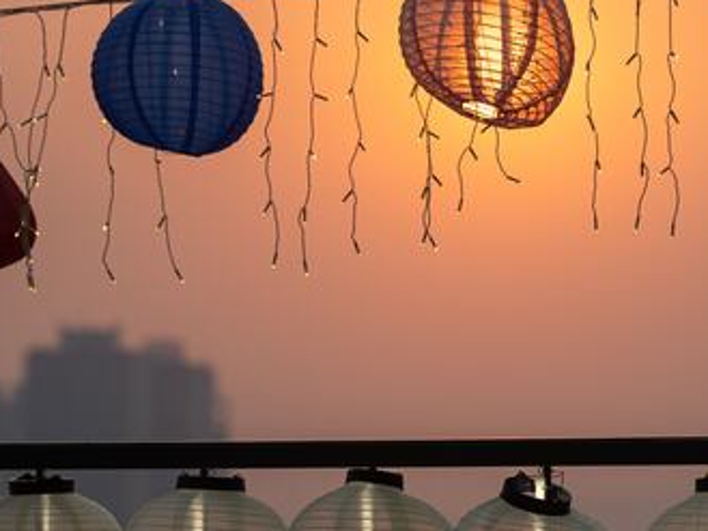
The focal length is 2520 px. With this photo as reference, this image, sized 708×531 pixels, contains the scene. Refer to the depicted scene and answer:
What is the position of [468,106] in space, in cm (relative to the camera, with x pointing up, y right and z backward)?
(39, 28, -617)

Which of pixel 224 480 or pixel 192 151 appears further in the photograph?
pixel 192 151

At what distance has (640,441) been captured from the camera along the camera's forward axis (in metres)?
4.03

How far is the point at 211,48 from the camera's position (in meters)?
6.57

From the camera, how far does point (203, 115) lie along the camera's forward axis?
659 cm

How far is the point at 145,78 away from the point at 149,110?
84mm

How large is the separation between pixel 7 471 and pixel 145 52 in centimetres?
205

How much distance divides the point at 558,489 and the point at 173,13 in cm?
263

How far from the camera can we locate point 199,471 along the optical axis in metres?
4.55

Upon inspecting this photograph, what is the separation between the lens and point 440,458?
4.23 metres

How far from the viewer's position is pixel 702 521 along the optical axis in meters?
4.18

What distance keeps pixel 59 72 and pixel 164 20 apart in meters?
0.77

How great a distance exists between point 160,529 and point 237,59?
2.35 metres

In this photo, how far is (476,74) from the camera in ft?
20.0

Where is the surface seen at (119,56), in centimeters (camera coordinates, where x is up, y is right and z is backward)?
(54, -60, -658)

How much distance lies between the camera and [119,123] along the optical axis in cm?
662

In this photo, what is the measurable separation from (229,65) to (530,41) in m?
0.91

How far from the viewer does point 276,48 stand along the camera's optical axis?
22.3 feet

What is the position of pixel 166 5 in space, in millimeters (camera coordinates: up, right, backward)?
(675, -484, -6598)

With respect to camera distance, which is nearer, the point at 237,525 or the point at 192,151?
the point at 237,525
